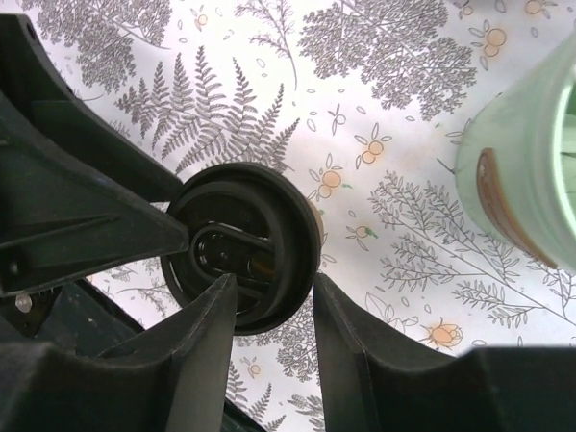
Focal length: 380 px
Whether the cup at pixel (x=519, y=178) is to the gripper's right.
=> yes
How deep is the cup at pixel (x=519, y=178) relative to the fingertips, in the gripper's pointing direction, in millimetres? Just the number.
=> 13
